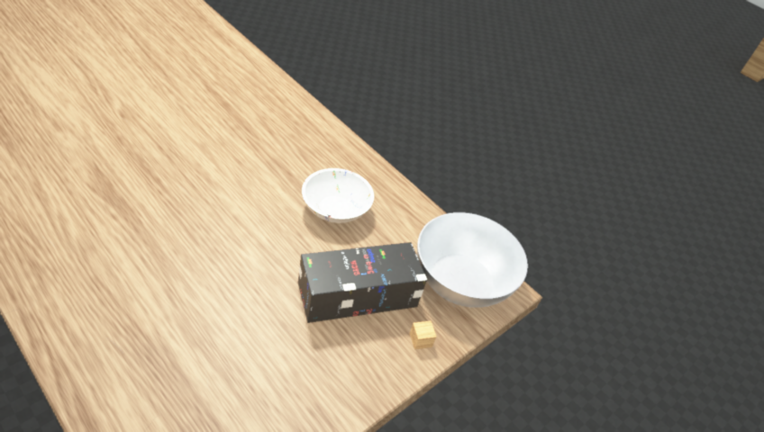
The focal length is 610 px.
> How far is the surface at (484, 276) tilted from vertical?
90 degrees
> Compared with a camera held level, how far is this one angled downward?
45 degrees
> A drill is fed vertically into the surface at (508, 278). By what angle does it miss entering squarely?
55 degrees
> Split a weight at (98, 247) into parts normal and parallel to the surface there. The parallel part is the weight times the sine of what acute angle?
0 degrees
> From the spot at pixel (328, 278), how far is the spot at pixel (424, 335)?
14.6 cm
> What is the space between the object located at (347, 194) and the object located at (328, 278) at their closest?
7.9 cm
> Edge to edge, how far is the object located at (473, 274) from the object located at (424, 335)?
4.1 cm
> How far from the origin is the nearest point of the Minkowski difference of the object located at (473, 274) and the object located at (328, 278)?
0.4 cm
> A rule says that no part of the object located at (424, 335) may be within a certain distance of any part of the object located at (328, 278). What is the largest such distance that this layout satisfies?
3.9 cm
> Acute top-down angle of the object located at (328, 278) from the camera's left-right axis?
16 degrees
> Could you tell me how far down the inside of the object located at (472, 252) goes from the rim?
5.8 cm
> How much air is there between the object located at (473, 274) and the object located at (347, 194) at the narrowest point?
9.3 cm
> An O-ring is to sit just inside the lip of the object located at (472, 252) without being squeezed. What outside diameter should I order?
15.6 cm
